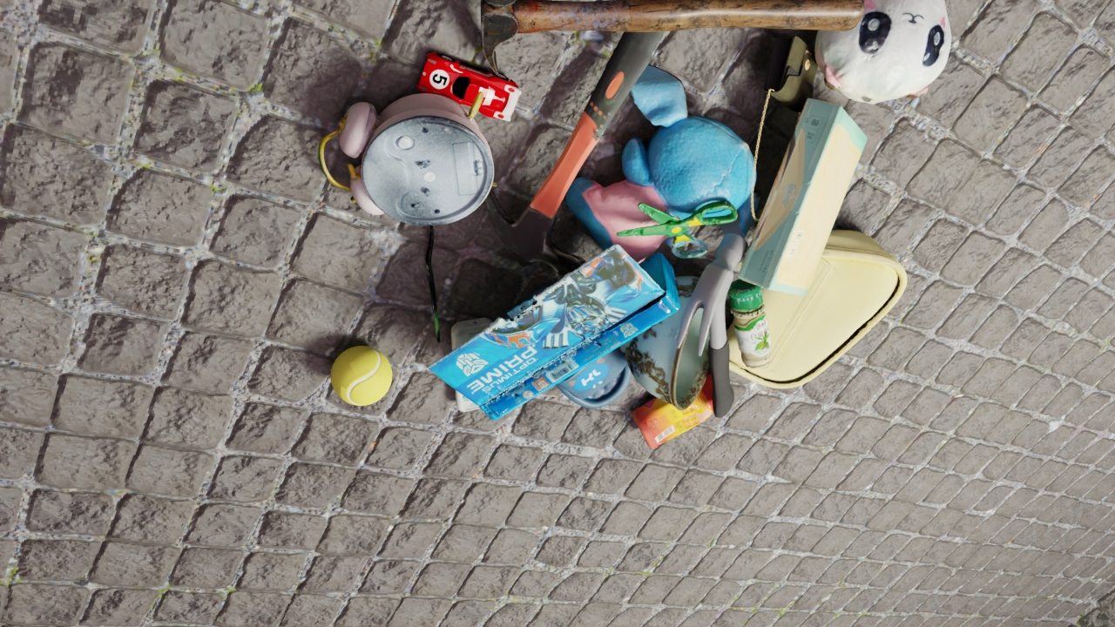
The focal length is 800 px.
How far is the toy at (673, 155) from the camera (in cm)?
83.1
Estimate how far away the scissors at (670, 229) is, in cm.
81.2
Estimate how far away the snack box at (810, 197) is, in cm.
86.0
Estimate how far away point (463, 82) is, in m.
0.722
